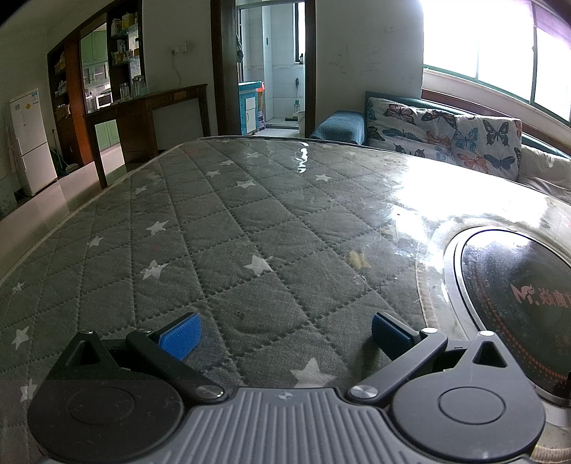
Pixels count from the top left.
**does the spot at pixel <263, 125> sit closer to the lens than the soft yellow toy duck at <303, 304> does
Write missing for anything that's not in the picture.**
missing

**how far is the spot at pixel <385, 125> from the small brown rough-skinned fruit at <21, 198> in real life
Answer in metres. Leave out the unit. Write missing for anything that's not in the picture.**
missing

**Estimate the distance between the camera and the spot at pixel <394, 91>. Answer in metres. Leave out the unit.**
1.6

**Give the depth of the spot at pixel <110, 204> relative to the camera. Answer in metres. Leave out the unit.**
0.3

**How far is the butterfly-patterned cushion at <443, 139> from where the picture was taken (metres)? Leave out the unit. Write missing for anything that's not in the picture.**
1.4

